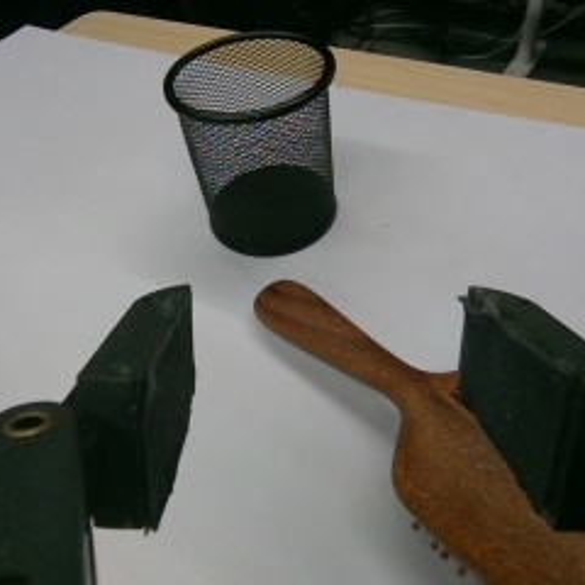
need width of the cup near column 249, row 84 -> About 3.0 inches
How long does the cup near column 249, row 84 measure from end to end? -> About 4.9 inches
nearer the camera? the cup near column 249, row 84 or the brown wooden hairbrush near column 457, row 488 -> The brown wooden hairbrush
